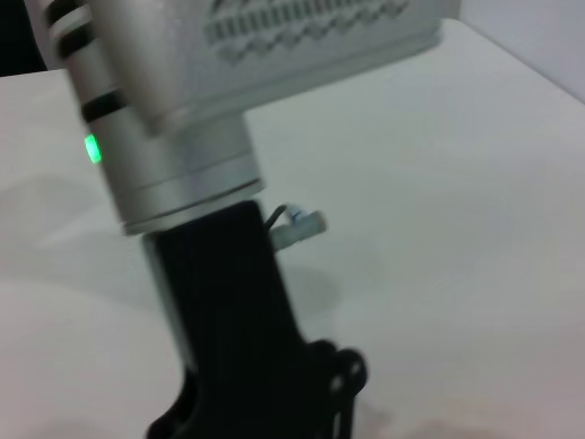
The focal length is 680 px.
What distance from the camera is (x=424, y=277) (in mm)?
447

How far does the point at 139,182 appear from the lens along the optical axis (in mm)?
226

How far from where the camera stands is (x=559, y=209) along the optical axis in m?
0.505

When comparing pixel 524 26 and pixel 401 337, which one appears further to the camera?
pixel 524 26

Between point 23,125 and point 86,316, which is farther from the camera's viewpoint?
point 23,125

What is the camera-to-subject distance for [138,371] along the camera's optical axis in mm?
388

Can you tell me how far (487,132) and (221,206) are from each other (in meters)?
0.417

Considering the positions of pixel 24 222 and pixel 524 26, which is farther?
pixel 524 26

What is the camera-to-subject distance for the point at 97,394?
375mm

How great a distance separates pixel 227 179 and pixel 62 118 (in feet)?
1.482

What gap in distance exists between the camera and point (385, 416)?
36.0 cm

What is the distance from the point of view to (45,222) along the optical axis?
50.4 centimetres

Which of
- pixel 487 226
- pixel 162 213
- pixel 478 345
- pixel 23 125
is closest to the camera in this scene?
pixel 162 213

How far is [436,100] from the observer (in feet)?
2.117

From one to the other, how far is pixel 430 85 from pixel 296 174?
203 mm

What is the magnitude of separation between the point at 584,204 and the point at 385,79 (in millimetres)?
246

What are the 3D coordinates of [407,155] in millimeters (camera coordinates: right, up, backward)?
(95, 53, -569)

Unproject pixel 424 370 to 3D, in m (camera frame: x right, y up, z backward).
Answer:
(0.074, -0.084, -0.386)

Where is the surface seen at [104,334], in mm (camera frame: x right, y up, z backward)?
(-113, -69, -411)

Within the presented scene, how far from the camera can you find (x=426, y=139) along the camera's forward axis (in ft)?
1.931

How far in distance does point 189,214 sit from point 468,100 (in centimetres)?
47.3

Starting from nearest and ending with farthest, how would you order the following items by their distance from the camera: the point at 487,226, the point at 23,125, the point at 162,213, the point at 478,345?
the point at 162,213, the point at 478,345, the point at 487,226, the point at 23,125
